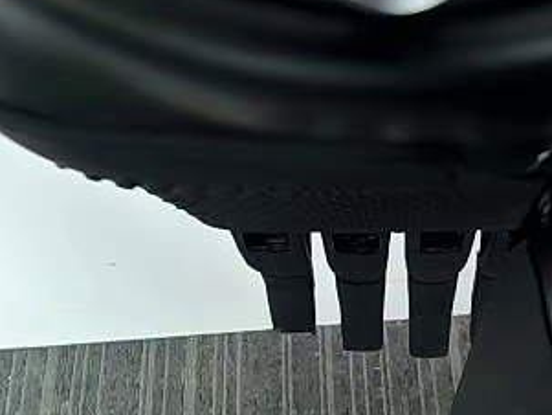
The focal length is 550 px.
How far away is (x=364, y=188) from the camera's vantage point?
0.068m

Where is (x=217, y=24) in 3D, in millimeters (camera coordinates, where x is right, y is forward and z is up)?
(-5, 55, 15)

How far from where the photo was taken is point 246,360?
621 millimetres

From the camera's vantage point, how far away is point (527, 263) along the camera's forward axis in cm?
5.8

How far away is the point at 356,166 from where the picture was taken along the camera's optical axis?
0.062 metres

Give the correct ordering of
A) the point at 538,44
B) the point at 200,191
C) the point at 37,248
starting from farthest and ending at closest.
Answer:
1. the point at 37,248
2. the point at 200,191
3. the point at 538,44

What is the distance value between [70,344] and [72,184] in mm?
291

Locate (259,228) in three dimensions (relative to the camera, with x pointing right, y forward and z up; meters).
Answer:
(-0.002, 0.090, -0.003)

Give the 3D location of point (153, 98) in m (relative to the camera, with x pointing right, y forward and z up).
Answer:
(-0.011, 0.059, 0.010)

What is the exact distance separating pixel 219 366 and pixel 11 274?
20.9 centimetres

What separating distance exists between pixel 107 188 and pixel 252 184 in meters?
0.402

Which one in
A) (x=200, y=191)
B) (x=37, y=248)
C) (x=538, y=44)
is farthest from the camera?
(x=37, y=248)

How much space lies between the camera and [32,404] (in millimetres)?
643

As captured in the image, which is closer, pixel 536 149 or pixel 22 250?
pixel 536 149

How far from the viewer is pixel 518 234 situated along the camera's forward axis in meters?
0.063

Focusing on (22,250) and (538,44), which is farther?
(22,250)

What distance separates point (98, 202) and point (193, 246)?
8.1 centimetres

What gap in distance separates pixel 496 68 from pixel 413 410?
56.5 cm

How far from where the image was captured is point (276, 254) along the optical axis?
0.115 meters

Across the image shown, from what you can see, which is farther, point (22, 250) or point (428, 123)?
point (22, 250)

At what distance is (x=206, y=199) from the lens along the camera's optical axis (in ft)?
0.261

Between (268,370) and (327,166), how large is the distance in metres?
0.577

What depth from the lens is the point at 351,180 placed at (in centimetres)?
6.5
